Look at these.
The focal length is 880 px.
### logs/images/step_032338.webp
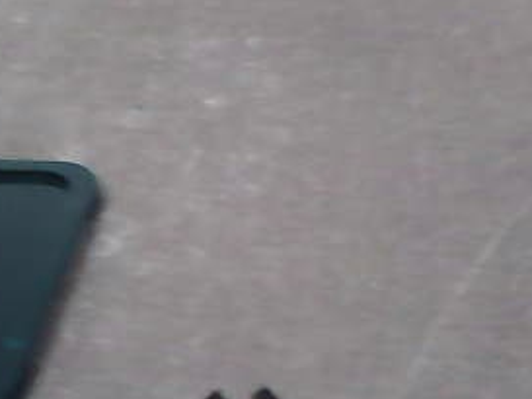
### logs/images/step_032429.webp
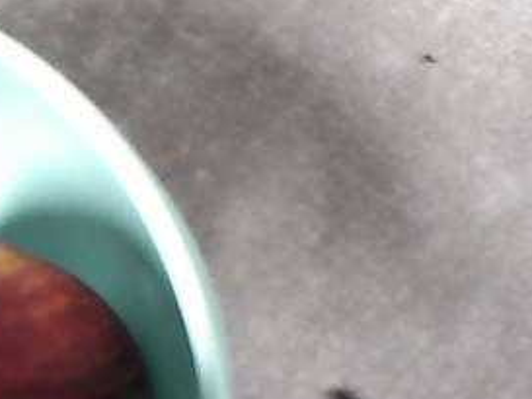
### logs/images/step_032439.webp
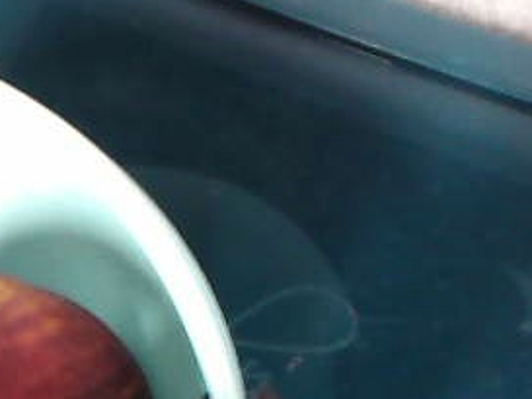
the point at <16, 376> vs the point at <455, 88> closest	The point at <16, 376>.
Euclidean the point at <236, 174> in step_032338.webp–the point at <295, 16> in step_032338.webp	205mm.
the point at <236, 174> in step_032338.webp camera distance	407mm.
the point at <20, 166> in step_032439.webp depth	145mm.
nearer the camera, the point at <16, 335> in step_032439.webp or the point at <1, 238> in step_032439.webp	The point at <16, 335> in step_032439.webp.
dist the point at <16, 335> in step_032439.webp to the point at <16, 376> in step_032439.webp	7mm.
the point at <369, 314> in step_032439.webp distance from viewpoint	166mm.
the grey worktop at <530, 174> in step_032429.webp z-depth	149mm.
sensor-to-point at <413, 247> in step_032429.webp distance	153mm.
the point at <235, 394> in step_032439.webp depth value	104mm.
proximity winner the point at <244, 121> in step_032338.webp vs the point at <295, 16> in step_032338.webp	The point at <244, 121> in step_032338.webp.
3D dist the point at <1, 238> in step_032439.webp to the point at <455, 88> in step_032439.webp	88mm.
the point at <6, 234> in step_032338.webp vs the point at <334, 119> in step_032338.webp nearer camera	The point at <6, 234> in step_032338.webp.
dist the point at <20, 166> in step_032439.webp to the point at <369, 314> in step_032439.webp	70mm.
